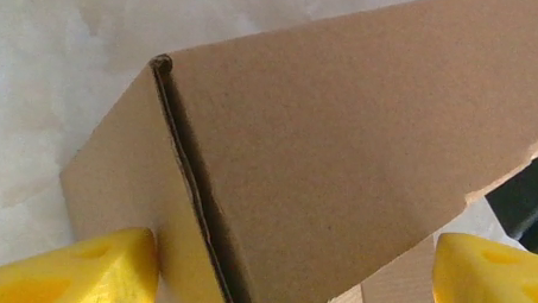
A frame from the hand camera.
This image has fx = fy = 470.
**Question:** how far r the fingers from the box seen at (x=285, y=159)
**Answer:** about 2.4 cm

